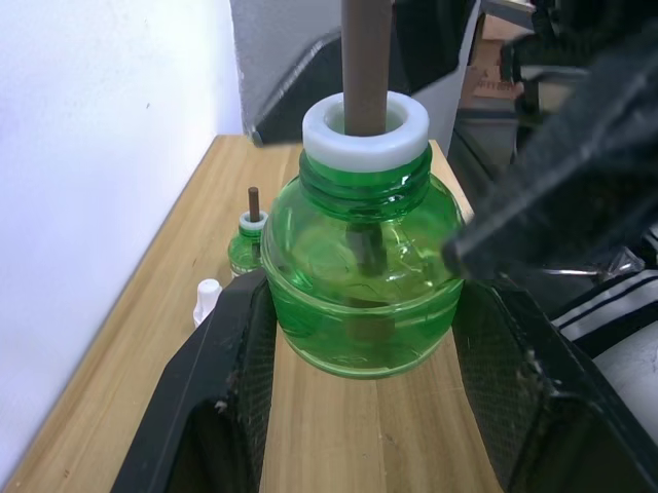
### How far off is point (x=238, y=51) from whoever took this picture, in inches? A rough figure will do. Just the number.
24

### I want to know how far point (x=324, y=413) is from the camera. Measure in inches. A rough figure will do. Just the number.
9

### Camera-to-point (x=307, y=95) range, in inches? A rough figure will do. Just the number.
4

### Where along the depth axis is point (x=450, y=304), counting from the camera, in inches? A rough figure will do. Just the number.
3

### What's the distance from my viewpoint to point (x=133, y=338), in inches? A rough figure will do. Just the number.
10

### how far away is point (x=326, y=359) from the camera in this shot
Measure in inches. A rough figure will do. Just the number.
3

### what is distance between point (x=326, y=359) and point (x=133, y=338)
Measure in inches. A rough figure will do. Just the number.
9

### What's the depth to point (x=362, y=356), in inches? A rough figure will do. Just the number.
3

